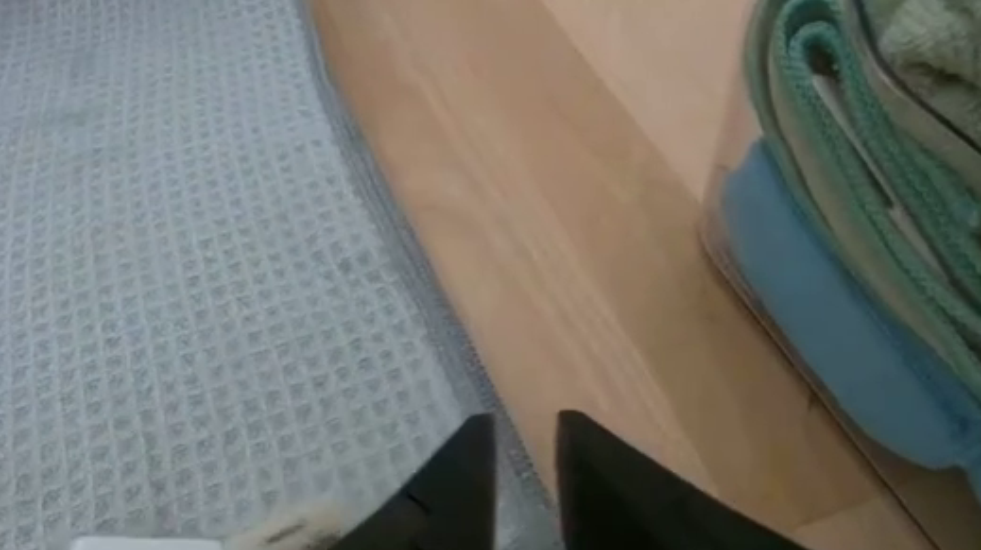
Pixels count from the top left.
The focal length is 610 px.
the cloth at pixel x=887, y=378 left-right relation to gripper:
right
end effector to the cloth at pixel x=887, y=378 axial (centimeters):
2.5
